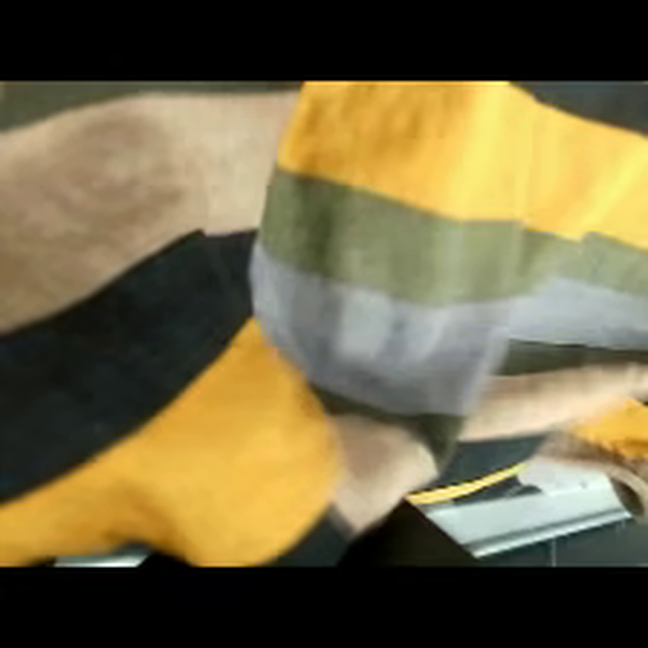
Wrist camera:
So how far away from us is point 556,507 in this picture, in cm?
42.8 centimeters
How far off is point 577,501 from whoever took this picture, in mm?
444 millimeters
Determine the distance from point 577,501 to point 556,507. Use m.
0.024 meters
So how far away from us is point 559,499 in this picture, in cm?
42.1 centimeters
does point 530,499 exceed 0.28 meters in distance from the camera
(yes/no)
Yes
